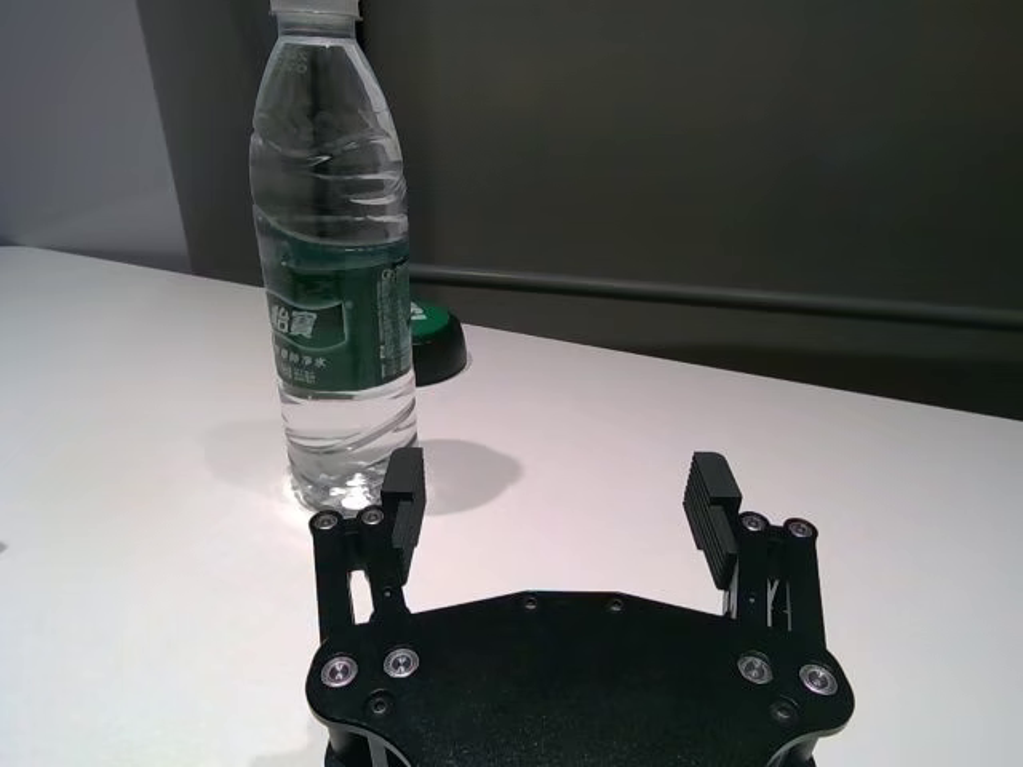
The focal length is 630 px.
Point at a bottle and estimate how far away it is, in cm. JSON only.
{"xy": [325, 152], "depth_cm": 22.6}
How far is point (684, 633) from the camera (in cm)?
10.5
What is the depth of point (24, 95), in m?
0.598
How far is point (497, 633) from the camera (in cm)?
10.6
